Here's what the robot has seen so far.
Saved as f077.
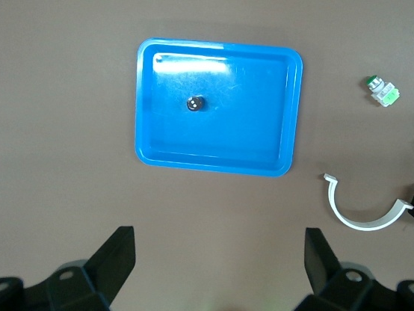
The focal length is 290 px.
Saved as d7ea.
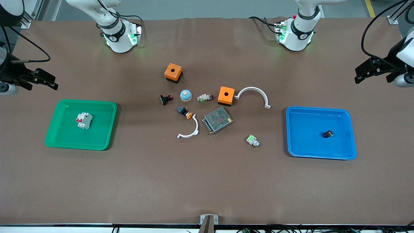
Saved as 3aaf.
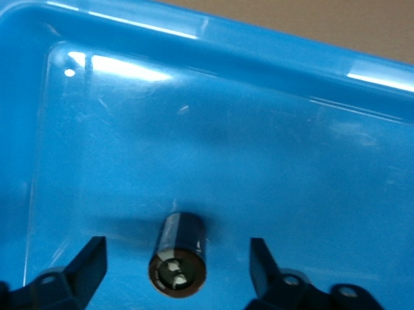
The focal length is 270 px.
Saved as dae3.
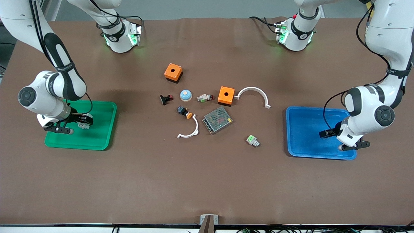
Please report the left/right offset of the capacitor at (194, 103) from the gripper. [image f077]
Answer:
left: 0.077m
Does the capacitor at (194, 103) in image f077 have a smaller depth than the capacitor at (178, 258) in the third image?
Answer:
no
